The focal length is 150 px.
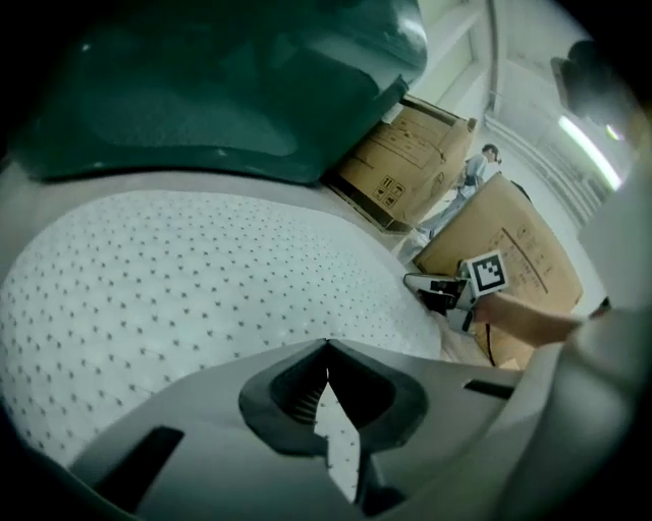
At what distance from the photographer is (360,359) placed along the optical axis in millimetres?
75

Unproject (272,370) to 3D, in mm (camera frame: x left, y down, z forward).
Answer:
(26, 54, 64)

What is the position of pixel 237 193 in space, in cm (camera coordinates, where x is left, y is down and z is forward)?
(15.5, -11.9, 23.8)

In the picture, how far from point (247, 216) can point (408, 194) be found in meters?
0.53

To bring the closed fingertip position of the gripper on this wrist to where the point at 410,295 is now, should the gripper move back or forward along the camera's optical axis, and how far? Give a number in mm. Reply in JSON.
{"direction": "forward", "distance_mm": 186}

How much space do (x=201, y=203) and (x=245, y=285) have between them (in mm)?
140

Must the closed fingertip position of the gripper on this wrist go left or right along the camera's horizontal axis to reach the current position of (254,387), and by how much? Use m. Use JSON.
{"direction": "left", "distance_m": 0.037}

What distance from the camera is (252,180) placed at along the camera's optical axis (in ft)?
0.98

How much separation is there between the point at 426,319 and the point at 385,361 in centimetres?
27.0

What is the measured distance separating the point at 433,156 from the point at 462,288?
47.4 centimetres

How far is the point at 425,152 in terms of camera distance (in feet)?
1.37

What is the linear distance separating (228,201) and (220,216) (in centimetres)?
4.0

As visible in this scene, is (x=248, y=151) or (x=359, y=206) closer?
(x=248, y=151)

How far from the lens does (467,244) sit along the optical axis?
1.426 ft

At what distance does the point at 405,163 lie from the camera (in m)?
0.47

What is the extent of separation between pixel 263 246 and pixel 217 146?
22.1 cm

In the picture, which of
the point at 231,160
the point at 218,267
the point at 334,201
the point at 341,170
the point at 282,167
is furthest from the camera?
the point at 341,170

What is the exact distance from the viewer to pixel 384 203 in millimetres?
550

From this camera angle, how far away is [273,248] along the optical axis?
182 millimetres

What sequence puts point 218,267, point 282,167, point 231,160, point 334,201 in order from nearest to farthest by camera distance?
point 218,267
point 231,160
point 282,167
point 334,201

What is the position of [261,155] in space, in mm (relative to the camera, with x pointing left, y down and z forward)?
(136, -224, 275)

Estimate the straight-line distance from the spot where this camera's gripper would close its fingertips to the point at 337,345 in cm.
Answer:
1.5

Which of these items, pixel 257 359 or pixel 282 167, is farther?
pixel 282 167

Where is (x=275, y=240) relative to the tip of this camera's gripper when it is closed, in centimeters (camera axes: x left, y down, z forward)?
(7.3, -8.0, 8.3)

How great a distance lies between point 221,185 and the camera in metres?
0.23

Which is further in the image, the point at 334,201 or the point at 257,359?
the point at 334,201

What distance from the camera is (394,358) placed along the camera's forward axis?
7.1 cm
